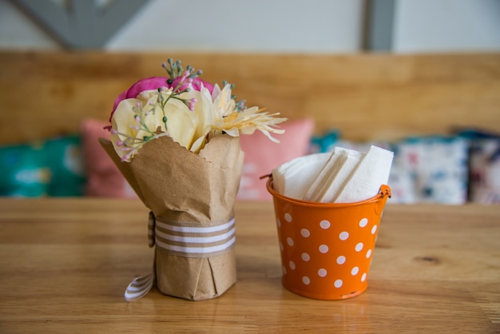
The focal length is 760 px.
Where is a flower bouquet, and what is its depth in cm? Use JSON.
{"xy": [184, 174], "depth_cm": 62.5}
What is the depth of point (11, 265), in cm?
74.3
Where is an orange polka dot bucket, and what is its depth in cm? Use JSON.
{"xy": [327, 244], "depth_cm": 64.5}
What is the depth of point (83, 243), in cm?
80.9
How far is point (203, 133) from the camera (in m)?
0.633
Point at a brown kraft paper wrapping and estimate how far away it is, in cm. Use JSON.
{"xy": [188, 207], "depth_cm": 64.1}
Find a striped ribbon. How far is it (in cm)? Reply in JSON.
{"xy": [182, 244], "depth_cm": 65.1}
